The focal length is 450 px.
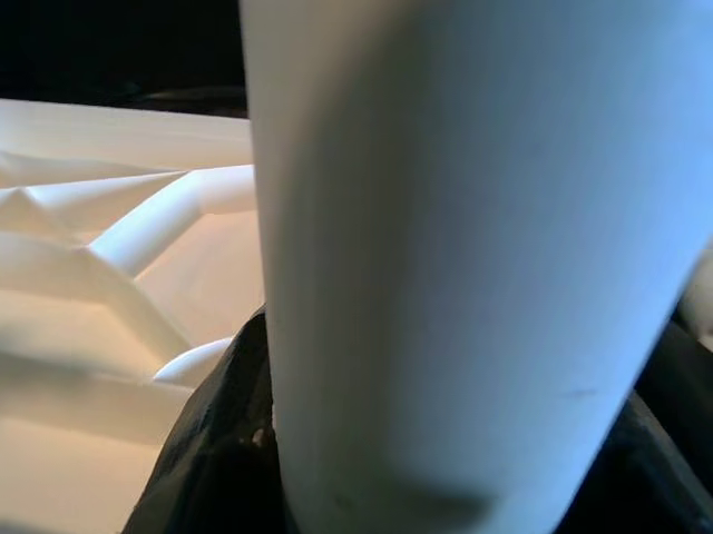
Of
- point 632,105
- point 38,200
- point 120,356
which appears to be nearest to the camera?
point 632,105

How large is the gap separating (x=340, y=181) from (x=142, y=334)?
0.186 m

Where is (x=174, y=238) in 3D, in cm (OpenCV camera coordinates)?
(-11.1, -1.3, 26.9)

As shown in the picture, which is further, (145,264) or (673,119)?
(145,264)

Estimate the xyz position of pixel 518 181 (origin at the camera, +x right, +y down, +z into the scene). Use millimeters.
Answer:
(15, -8, 43)

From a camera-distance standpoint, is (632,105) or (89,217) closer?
(632,105)

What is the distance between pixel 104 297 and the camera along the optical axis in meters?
0.222

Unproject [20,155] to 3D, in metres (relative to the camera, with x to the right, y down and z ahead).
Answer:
(-0.265, -0.083, 0.349)

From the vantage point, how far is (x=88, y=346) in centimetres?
19.3

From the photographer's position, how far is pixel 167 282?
23.2 cm

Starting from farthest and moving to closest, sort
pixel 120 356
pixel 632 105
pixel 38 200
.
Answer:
pixel 38 200 > pixel 120 356 > pixel 632 105

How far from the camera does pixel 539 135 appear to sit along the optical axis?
0.041m

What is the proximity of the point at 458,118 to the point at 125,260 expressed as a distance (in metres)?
0.247

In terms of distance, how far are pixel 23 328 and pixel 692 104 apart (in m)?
0.249

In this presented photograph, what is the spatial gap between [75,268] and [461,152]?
256 millimetres

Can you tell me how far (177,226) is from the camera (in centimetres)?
28.2

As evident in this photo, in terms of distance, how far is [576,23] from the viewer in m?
0.038

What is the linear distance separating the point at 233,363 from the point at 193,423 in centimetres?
1.0

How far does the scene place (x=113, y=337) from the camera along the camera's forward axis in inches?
7.79

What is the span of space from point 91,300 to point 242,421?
7.77 inches

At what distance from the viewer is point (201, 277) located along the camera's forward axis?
237mm

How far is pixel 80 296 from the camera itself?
0.730ft

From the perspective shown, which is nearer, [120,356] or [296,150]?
[296,150]
